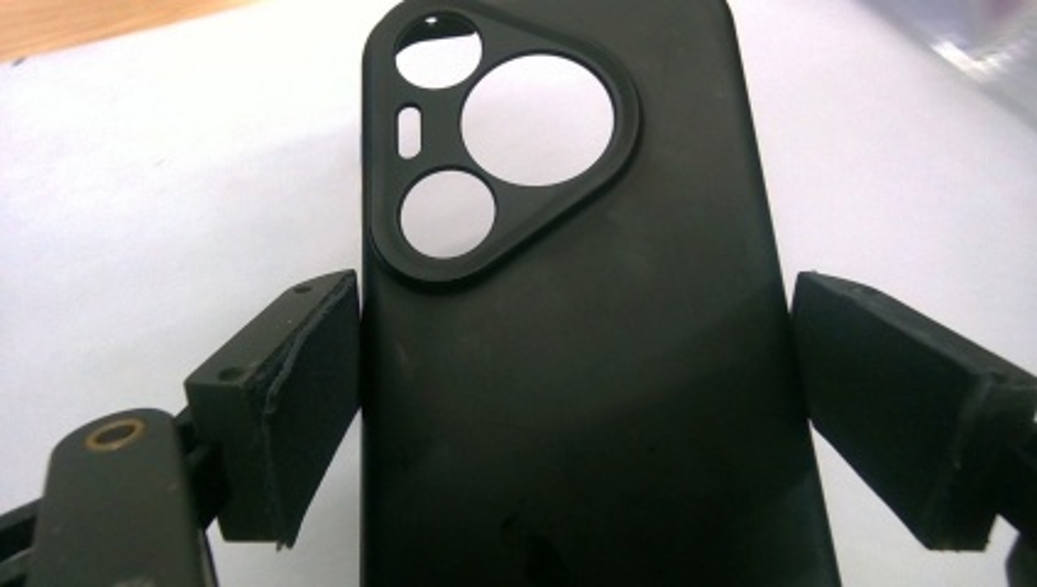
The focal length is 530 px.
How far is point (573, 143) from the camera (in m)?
0.207
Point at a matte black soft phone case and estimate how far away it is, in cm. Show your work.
Pixel: (588, 453)
Endpoints: (365, 293), (781, 293)
Apparent span = 781 - 365 = 416 px
Actual span ≈ 6.7 cm
Distance from the camera = focal length × actual span / apparent span = 530 × 6.7 / 416 = 8.5 cm
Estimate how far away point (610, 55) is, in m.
0.094
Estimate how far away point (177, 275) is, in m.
0.164
